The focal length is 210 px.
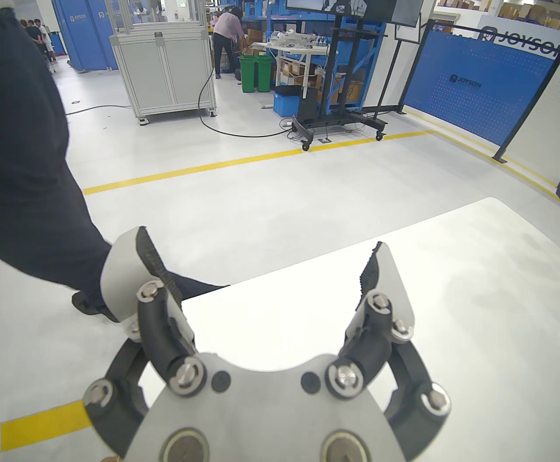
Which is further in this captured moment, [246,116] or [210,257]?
[246,116]

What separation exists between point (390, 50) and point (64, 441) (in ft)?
12.756

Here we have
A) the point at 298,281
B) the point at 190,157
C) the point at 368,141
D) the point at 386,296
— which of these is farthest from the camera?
the point at 368,141

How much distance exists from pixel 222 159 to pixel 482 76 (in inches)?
122.83

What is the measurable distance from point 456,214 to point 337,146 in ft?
6.219

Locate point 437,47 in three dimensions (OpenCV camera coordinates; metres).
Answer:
(2.194, -2.417, 2.434)

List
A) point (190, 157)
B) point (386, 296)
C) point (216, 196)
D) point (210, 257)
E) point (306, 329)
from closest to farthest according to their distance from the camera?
point (386, 296)
point (306, 329)
point (210, 257)
point (216, 196)
point (190, 157)

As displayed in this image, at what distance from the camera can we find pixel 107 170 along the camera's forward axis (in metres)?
1.718

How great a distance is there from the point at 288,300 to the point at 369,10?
95.58 inches

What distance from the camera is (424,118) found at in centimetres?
292.9

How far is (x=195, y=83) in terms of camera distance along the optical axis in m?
2.438

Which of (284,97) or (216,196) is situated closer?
(216,196)

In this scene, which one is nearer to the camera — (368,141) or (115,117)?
(368,141)

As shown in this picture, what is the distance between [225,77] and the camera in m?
4.510

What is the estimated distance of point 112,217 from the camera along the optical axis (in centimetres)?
133.1

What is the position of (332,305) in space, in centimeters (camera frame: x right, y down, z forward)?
(10.6, 11.6, 34.1)

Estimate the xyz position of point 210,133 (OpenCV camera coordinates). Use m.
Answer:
(-0.638, -1.135, 2.321)

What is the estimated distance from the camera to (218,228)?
1.317 m

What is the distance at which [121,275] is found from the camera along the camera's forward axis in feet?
0.279

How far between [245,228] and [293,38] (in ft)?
7.243

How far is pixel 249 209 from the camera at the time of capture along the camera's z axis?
57.16 inches

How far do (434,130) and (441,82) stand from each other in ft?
1.982

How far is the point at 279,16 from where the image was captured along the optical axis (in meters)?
2.882
